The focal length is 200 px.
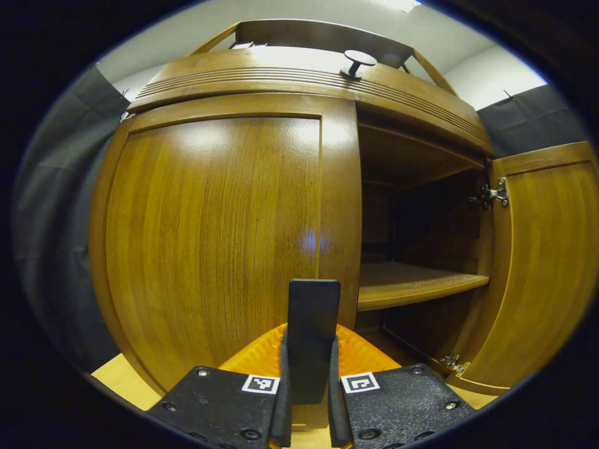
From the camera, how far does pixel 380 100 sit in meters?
0.168

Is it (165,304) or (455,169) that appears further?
(455,169)

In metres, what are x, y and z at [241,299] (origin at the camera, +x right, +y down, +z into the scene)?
(-0.045, 0.065, 0.140)

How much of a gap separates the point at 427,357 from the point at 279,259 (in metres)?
0.465

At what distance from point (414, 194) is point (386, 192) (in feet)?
0.321

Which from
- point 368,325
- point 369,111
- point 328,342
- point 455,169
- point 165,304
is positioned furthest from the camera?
point 368,325

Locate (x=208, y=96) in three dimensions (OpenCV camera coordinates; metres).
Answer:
(-0.095, -0.149, 0.149)

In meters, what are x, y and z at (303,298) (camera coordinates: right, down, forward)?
(0.002, 0.052, 0.115)

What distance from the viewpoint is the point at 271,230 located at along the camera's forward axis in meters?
0.147

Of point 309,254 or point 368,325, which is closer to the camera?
point 309,254

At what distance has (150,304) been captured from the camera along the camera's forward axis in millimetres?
128

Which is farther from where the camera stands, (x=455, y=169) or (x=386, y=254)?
(x=386, y=254)

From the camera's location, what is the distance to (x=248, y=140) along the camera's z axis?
14.9cm

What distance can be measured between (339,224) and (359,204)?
24 mm

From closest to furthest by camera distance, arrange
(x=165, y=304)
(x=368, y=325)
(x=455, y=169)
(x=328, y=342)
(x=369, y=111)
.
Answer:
(x=328, y=342) → (x=165, y=304) → (x=369, y=111) → (x=455, y=169) → (x=368, y=325)

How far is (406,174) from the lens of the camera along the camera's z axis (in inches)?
14.43

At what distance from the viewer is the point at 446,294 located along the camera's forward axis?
191 millimetres

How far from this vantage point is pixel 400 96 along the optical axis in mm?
174

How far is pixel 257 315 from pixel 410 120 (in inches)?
10.86

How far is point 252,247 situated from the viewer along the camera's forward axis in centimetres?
14.5

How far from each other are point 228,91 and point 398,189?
483 millimetres

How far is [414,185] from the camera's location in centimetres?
42.2

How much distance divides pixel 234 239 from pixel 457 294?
0.394 meters
